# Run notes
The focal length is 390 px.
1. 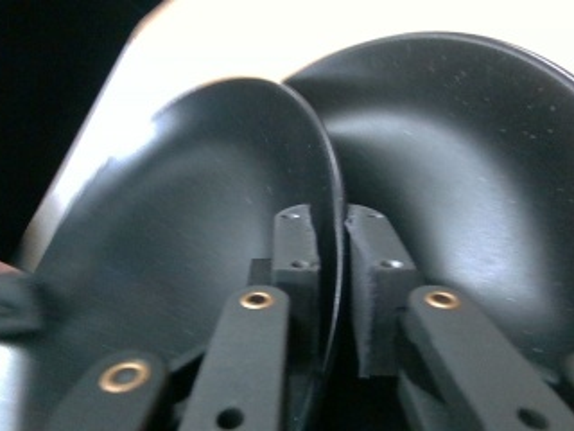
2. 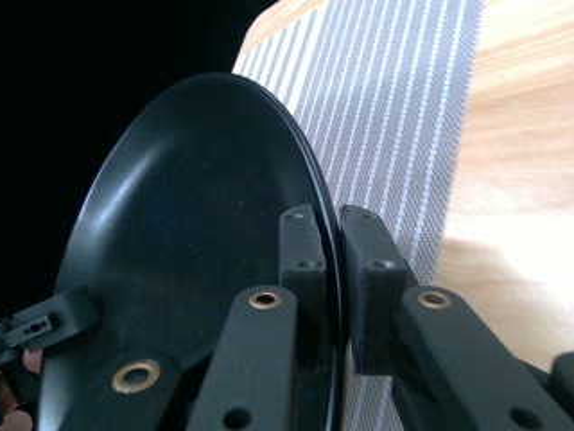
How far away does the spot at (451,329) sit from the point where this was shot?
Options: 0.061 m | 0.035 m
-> 0.061 m
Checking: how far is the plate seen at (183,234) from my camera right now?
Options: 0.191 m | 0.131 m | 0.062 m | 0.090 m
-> 0.191 m
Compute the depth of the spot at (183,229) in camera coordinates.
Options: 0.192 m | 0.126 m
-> 0.192 m
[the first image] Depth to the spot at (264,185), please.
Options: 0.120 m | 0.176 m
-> 0.176 m
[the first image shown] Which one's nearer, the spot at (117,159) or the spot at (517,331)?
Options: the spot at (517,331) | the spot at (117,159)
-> the spot at (517,331)
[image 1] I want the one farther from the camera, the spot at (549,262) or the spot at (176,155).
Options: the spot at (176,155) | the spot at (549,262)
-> the spot at (176,155)
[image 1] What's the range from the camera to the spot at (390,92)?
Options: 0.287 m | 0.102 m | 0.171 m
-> 0.171 m
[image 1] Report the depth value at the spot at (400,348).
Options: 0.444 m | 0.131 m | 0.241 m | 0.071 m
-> 0.071 m
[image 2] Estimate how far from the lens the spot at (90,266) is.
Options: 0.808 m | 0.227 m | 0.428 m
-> 0.227 m
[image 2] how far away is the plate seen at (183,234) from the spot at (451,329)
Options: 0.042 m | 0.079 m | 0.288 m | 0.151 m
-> 0.151 m
